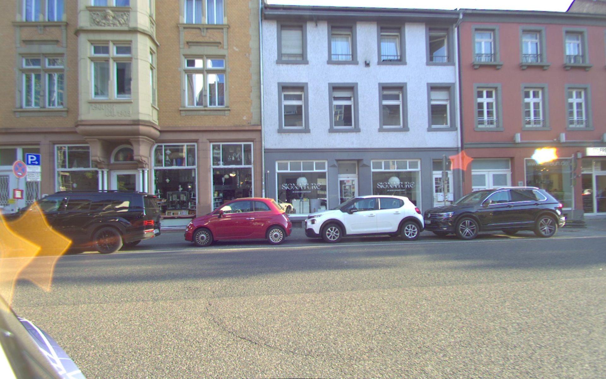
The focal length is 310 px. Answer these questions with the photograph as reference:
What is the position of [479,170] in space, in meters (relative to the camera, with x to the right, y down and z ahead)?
(8.72, -0.82, 15.17)

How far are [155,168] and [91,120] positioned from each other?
9.65 feet

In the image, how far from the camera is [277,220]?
991 cm

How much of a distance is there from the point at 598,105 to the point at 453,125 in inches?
297

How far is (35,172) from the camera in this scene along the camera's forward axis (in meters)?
11.6

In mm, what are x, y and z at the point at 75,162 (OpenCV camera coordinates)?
(-9785, -1109, 13824)

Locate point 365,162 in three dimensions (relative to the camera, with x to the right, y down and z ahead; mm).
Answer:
(3066, -1158, 14443)

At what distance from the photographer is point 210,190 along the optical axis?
13992mm

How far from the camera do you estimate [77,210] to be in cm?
859

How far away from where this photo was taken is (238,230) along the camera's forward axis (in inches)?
386

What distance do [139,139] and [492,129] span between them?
15.8 meters

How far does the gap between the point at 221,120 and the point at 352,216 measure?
752cm

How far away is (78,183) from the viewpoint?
50.7ft

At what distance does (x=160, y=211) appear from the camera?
1423 cm

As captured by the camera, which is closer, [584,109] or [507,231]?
[507,231]

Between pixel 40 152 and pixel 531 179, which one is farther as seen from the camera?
pixel 531 179

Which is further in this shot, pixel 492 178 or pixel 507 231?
pixel 492 178

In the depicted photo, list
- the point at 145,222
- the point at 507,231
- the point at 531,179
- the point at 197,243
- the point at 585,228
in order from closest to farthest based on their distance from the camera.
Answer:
the point at 145,222, the point at 197,243, the point at 507,231, the point at 585,228, the point at 531,179

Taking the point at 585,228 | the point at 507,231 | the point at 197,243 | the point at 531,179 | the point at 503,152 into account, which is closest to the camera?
the point at 197,243

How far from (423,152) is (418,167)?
702mm

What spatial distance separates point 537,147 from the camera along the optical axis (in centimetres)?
1508

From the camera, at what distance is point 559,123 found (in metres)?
15.3

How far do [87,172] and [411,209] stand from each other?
1543cm
